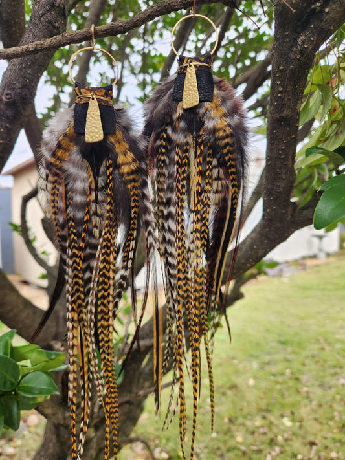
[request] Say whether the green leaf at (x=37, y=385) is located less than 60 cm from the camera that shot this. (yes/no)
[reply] yes
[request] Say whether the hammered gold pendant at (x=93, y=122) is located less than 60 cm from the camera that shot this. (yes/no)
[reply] yes
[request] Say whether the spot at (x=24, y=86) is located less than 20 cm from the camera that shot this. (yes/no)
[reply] no
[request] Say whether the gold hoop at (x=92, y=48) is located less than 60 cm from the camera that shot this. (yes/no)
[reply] yes
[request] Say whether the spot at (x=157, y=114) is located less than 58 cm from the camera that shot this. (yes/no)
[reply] yes
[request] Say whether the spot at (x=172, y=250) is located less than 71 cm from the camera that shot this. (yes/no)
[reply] yes
